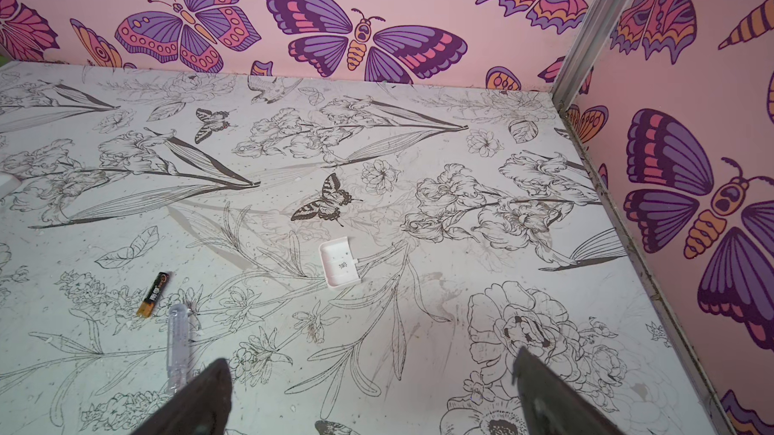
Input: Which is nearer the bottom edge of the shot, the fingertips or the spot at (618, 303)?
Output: the fingertips
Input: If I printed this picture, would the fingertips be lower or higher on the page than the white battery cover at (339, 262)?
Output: lower
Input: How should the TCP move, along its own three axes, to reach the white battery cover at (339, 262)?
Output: left by 1.4 in, down by 4.2 in, forward by 8.0 in
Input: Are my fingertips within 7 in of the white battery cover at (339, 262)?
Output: no
